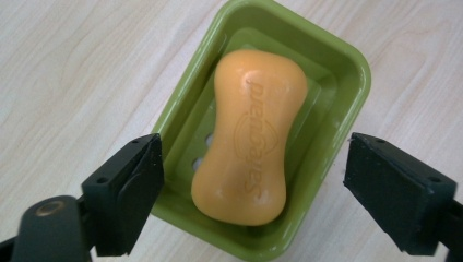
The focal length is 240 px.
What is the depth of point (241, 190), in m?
0.119
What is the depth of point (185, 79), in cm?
12.4
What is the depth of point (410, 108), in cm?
16.6
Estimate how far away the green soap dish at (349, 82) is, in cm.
12.9
